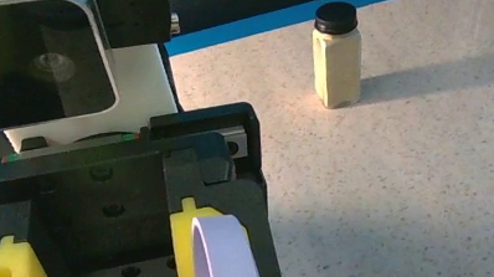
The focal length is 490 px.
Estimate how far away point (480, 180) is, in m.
0.455
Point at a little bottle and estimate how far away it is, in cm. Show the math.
Location: (334, 37)
Opposite edges: (336, 3), (336, 107)
Span in the image = 107 - 3 = 104 px
Physical span ~ 11.1 cm
Distance = focal length * physical span / span in the image = 490 * 11.1 / 104 = 52.3 cm
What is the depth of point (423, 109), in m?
0.530
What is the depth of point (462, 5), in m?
0.661
